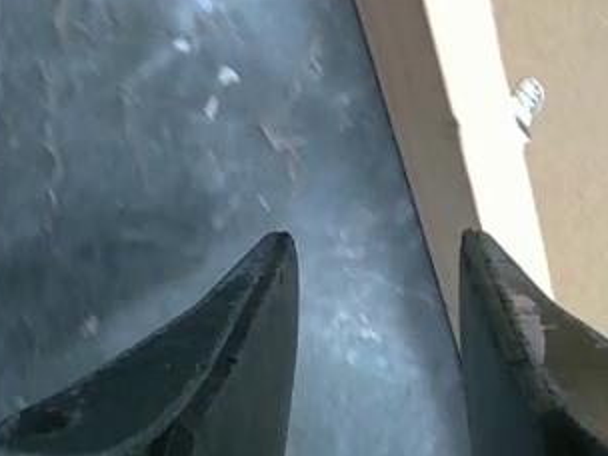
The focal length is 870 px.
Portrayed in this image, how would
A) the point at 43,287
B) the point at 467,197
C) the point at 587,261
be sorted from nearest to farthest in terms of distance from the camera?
the point at 43,287
the point at 467,197
the point at 587,261

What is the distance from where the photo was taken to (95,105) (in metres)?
0.137

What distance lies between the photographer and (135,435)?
2.83 inches

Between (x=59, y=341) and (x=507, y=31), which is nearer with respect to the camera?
(x=59, y=341)

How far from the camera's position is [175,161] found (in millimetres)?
148

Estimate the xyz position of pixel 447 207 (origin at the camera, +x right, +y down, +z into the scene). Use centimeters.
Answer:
(2.9, -0.4, 17.2)

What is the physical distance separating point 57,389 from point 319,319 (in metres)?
0.053

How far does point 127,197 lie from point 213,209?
0.054 ft

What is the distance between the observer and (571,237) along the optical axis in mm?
202

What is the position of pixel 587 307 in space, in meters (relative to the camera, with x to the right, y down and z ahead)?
(0.071, 0.020, 0.214)

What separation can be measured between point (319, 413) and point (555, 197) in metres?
0.071

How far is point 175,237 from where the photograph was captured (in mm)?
153

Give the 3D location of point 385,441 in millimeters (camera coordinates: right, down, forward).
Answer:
(19, 48, 201)

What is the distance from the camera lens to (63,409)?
8.0 centimetres

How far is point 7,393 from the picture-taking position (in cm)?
14.5

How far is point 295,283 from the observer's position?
5.44 inches

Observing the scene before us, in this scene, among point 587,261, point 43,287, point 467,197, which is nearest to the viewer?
point 43,287

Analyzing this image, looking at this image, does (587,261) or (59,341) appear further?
(587,261)

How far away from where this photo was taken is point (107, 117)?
0.139 meters

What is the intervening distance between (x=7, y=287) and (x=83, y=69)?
3.6 centimetres

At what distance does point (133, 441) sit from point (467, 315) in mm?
70

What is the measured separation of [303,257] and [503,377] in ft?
0.272
